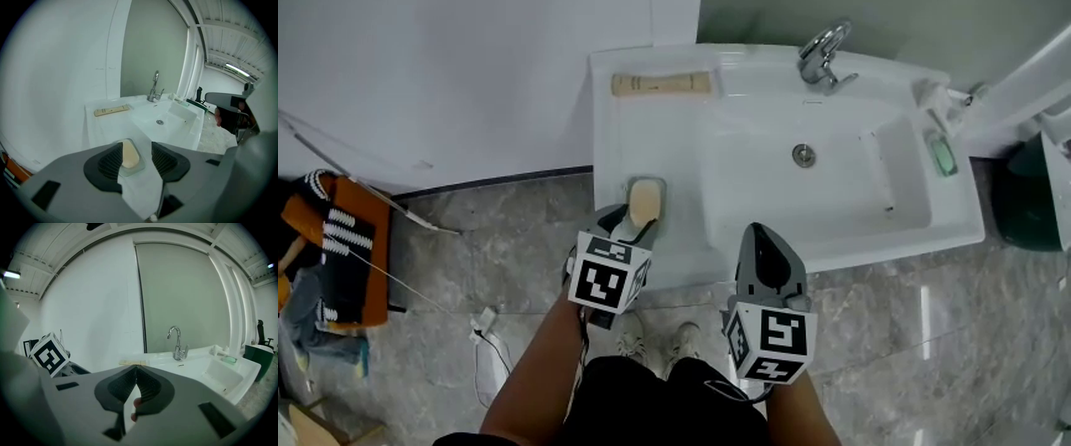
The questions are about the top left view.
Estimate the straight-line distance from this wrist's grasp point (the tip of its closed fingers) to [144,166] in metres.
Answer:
0.117

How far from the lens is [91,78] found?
0.289 metres

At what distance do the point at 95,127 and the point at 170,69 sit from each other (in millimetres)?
1275

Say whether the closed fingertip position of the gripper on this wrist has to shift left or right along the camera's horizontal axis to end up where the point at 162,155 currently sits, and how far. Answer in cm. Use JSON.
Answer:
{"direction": "right", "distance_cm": 2.1}

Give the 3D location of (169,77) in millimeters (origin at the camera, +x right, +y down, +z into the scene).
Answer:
(534, -604, 1015)

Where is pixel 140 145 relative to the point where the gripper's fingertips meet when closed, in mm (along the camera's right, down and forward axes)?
(-3, 72, 109)

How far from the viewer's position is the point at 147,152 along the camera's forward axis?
0.201m

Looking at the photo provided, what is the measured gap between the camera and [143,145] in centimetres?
22.4

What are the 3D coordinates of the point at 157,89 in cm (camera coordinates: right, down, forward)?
(28.4, -33.8, 97.0)

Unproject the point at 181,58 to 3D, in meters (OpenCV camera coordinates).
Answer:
(0.875, -1.091, 0.984)

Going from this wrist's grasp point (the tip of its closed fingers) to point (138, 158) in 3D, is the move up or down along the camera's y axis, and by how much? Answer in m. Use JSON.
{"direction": "down", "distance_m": 0.089}

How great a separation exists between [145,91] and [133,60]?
1.334 feet

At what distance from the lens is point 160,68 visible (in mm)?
805

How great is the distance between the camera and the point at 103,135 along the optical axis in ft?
0.751

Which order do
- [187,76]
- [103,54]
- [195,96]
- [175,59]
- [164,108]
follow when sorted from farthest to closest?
[195,96], [187,76], [175,59], [164,108], [103,54]

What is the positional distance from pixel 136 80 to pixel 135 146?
66.4 centimetres

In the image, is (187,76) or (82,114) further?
(187,76)

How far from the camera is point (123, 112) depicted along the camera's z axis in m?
0.391

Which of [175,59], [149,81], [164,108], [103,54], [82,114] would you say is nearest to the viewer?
[103,54]

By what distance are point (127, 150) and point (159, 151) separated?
0.137m

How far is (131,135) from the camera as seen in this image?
25.8 cm

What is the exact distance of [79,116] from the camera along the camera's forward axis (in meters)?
0.331

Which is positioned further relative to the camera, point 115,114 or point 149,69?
point 149,69

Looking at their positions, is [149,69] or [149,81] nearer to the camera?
[149,69]

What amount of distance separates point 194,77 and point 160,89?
6.495ft

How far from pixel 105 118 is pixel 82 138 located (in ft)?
1.051

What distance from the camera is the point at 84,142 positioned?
1.317 feet
